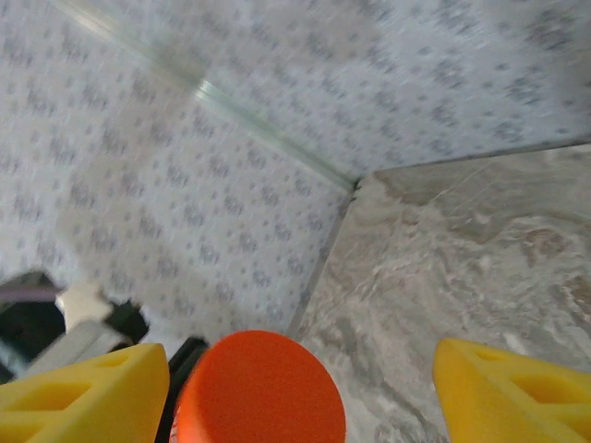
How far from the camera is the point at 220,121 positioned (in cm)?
76.6

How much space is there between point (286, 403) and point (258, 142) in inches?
28.87

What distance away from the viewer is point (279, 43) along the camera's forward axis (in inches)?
20.56

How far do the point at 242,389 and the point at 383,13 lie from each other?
0.417 m

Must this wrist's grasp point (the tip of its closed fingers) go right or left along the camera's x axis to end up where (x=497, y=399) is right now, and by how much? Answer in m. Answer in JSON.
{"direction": "right", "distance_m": 0.036}

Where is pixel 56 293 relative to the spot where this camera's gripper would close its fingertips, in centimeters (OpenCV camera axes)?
(-13.8, 0.6, 11.0)

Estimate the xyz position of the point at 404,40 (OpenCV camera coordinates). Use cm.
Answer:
(12.6, -21.2, 41.8)

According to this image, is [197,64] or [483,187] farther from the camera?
[197,64]

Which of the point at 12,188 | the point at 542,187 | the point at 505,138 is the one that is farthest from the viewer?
the point at 12,188

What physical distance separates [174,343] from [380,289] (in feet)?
1.409

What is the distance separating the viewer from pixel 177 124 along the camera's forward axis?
2.395 ft

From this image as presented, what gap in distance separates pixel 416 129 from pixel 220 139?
404 mm

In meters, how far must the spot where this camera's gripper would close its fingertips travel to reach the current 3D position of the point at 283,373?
0.030

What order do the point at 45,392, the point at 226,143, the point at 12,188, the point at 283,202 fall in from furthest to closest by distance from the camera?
the point at 283,202
the point at 226,143
the point at 12,188
the point at 45,392

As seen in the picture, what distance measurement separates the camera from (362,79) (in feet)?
1.703

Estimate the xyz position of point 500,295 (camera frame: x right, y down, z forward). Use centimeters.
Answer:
(24.5, 8.9, 43.1)

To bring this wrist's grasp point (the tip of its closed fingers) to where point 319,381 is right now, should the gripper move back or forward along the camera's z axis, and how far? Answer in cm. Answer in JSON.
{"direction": "forward", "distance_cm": 2.7}

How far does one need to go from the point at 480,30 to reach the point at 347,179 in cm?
52.9

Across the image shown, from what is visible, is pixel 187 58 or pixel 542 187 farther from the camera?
pixel 187 58

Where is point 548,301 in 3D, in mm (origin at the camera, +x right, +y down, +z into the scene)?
(270, 85, 382)

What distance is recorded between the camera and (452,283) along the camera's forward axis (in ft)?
1.629

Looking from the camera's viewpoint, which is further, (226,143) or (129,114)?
(226,143)

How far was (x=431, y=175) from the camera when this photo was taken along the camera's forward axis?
0.635m

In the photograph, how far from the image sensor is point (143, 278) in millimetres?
705

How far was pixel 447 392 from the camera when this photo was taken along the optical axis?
3.39 inches

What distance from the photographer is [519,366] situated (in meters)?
0.073

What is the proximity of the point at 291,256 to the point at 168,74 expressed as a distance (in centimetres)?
46.5
